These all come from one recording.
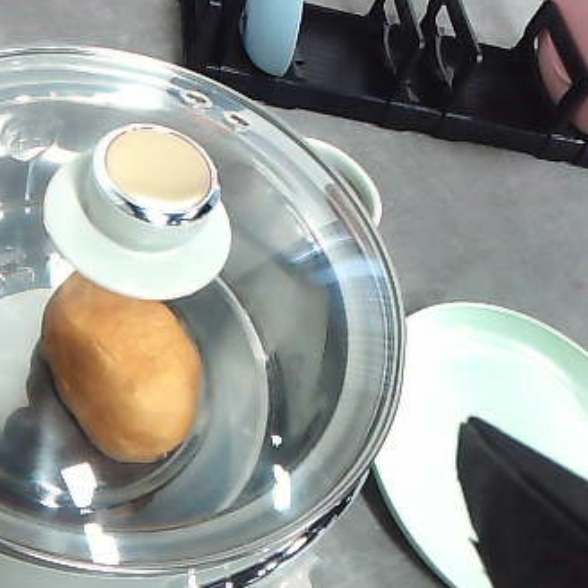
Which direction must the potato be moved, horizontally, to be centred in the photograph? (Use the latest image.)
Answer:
Right
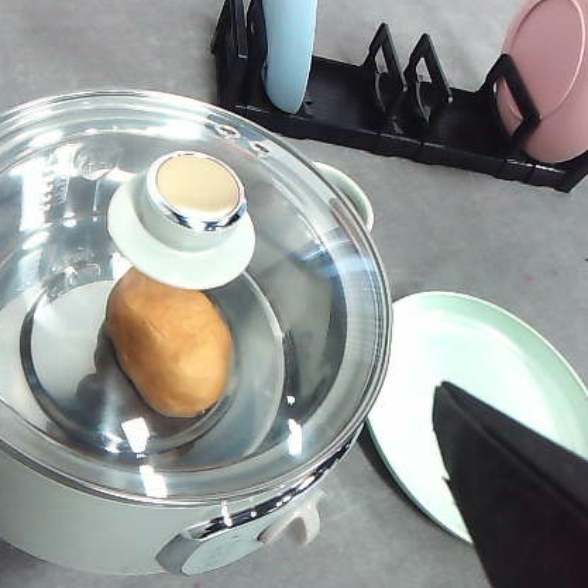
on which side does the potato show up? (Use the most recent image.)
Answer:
Left
